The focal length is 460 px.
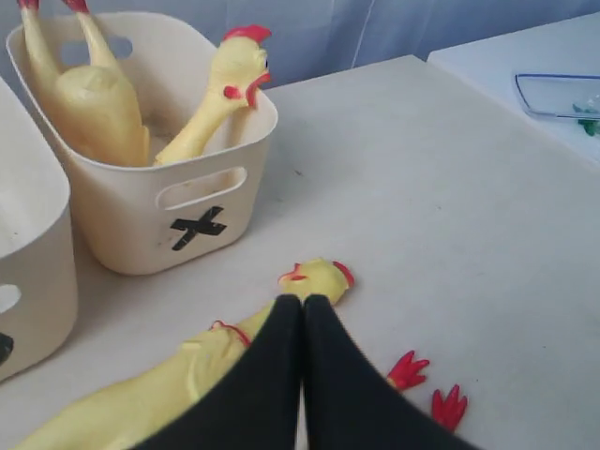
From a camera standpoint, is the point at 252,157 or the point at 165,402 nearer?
the point at 165,402

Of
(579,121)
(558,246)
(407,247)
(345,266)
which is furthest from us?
(579,121)

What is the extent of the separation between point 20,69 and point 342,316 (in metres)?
0.362

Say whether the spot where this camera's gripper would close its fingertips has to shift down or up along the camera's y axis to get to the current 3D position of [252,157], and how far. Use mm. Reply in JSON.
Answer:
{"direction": "up", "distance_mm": 71}

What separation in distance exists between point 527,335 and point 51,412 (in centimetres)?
42.5

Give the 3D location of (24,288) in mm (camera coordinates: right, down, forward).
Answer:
(-169, 52, 287)

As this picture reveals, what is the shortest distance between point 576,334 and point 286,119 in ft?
1.424

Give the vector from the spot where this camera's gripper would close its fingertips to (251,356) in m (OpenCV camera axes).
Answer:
(-0.010, -0.004, -0.035)

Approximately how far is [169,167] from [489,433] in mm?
334

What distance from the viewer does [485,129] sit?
74.1 centimetres

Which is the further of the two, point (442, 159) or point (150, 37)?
point (442, 159)

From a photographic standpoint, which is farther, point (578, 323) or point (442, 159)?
point (442, 159)

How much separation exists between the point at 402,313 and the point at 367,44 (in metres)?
0.690

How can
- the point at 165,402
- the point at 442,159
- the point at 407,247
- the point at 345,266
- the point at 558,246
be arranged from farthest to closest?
the point at 442,159 > the point at 558,246 > the point at 407,247 > the point at 345,266 > the point at 165,402

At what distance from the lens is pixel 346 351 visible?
87 mm

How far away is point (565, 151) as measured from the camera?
0.740 m

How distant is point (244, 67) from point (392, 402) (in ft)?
1.262

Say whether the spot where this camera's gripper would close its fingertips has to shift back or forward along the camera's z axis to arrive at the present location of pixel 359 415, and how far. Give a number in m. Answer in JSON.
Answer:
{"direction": "back", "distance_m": 0.053}

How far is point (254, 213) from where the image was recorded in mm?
513

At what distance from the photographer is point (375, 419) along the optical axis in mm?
66

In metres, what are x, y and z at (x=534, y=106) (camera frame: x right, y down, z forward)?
(0.408, -0.169, 0.806)

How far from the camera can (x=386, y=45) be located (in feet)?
3.329

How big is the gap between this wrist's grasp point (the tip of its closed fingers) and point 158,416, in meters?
0.186

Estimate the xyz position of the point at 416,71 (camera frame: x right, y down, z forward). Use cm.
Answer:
(21.6, -24.3, 84.9)

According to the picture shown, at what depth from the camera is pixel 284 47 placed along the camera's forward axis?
2.772 ft

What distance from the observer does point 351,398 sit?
72 millimetres

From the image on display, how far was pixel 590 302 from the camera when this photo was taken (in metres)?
0.511
